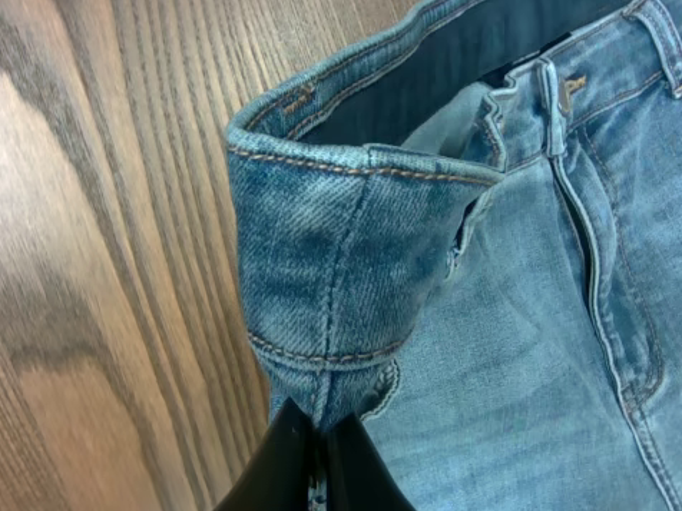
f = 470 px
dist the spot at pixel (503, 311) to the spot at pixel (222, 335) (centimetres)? That's roughly 13.6 cm.
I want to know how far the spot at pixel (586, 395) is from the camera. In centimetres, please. Somewhere near 24.7 cm.
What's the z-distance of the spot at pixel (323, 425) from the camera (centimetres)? About 8.0 cm from the camera.
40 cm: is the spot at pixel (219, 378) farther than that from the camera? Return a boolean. False
